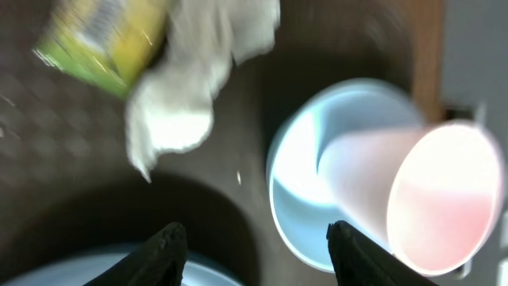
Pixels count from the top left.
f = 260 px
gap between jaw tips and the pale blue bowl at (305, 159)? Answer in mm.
The gap is 109 millimetres.
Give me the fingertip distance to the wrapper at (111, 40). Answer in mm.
roughly 124 millimetres
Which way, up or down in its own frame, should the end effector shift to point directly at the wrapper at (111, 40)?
It's up.
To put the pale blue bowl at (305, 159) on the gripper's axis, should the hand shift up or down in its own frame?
It's down.
